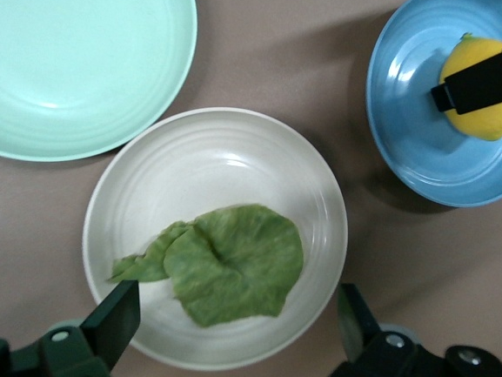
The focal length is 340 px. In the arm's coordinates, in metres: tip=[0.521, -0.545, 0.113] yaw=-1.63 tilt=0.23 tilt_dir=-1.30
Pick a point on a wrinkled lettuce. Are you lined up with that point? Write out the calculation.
Wrinkled lettuce: pixel (227, 264)
Going straight down, the gripper lands at: (219, 251)
Error right in the picture ≈ 0.007 m
Error up in the picture ≈ -0.011 m
Picture right, in the arm's axes = (cos(yaw), sin(yaw)) = (cos(-1.63), sin(-1.63)) = (-0.059, -0.998)
Picture up, in the arm's axes = (-sin(yaw), cos(yaw)) = (0.998, -0.059)
Move = error right * picture right + error up * picture up = 0.007 * (-0.059, -0.998) + (-0.011) * (0.998, -0.059) = (-0.011, -0.006) m
Target = tip + move = (0.521, -0.545) + (-0.011, -0.006) = (0.510, -0.551) m
Distance to move = sqrt((-0.011)^2 + (-0.006)^2) = 0.013 m
Lined up (within 0.02 m)? 0.013 < 0.02, so yes
